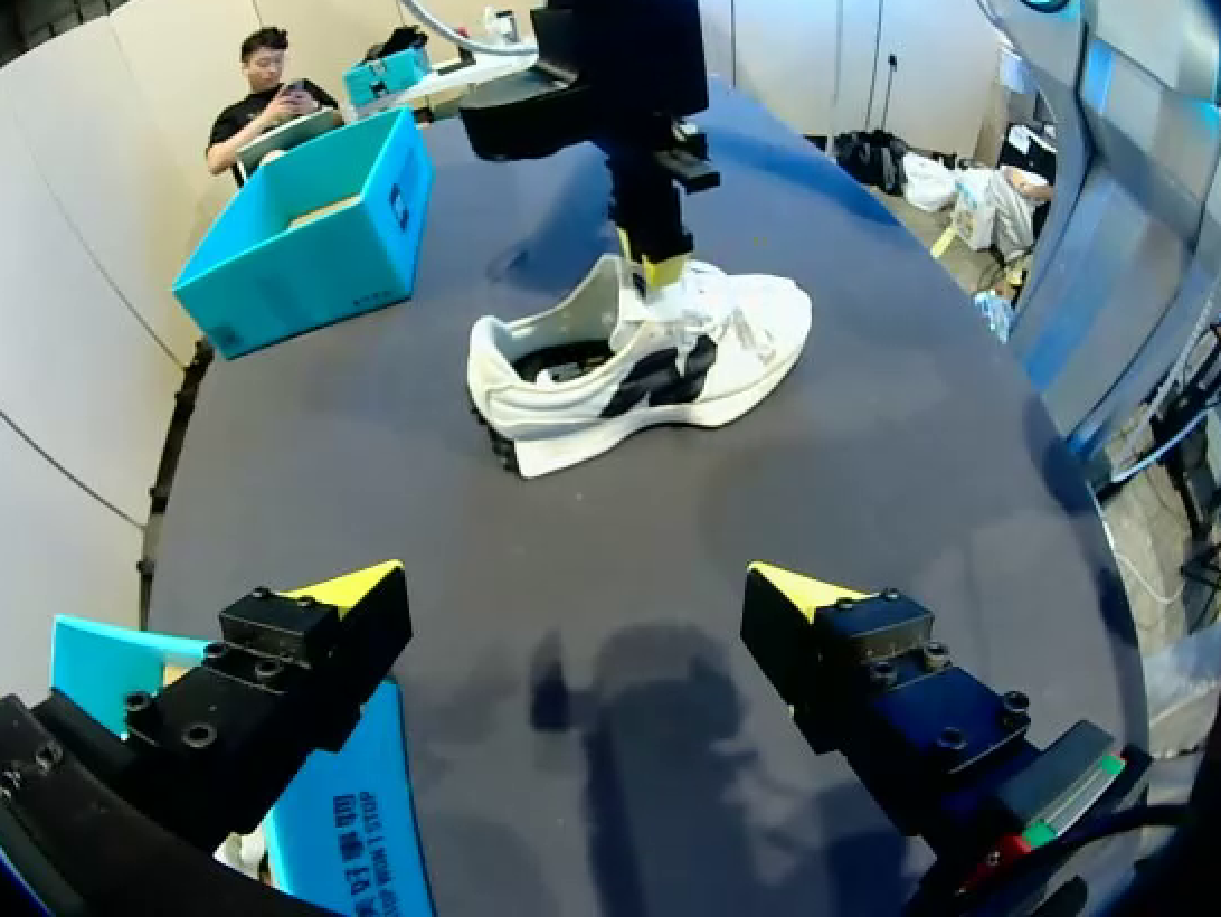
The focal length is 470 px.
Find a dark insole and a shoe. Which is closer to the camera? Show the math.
Dark insole: pixel (571, 358), depth ≈ 36.5 cm
Shoe: pixel (660, 379), depth ≈ 32.4 cm
Comparison: 32.4 < 36.5
Answer: shoe
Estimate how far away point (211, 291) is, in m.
0.435
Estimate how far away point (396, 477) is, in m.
0.379
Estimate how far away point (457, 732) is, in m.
0.249
